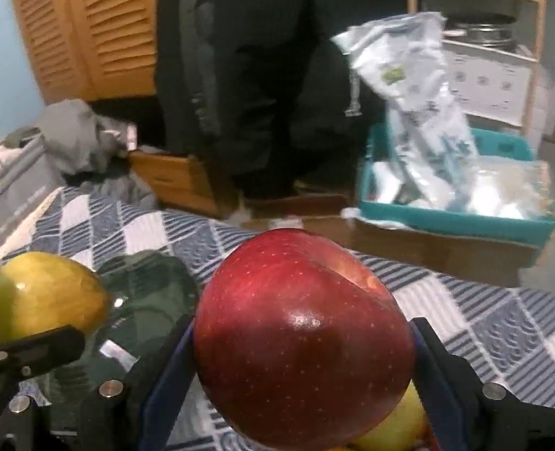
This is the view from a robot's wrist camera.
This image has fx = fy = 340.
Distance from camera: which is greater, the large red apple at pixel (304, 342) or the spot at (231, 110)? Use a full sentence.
Between the spot at (231, 110) and the large red apple at pixel (304, 342), the one that lies farther from the camera is the spot at (231, 110).
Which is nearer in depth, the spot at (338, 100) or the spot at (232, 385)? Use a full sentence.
Of the spot at (338, 100) and the spot at (232, 385), the lower depth value goes to the spot at (232, 385).
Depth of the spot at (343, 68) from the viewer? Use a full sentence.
The estimated depth of the spot at (343, 68) from the camera is 0.560 m.
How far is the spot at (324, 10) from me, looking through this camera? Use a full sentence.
The camera sees the spot at (324, 10) at a depth of 0.510 m.
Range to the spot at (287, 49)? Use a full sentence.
From the look of it, the spot at (287, 49) is 0.549 m from the camera.
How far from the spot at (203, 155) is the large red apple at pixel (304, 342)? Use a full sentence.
The 3D distance between the large red apple at pixel (304, 342) and the spot at (203, 155) comes to 0.898 m.
